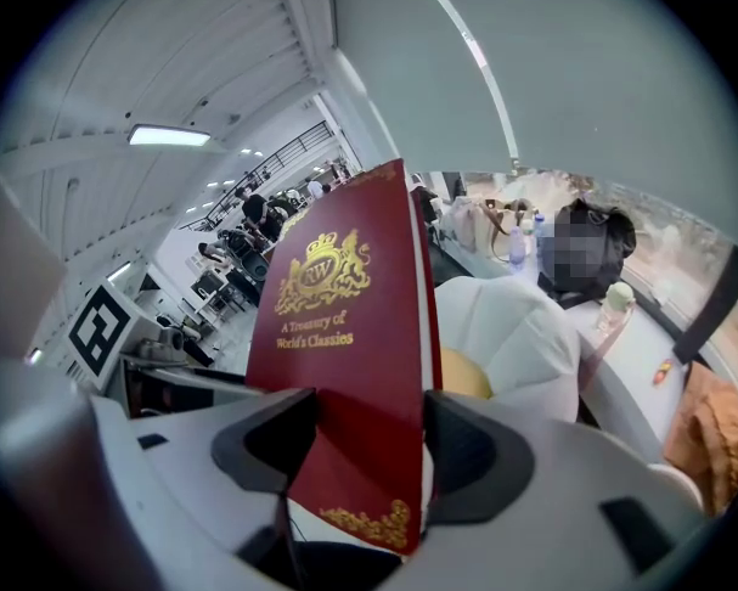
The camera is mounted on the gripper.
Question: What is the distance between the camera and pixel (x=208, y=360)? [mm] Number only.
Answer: 2650

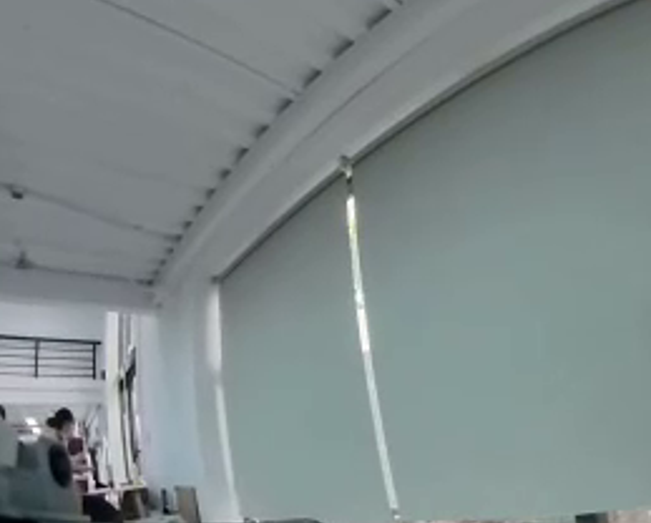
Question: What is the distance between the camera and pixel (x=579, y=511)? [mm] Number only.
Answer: 762

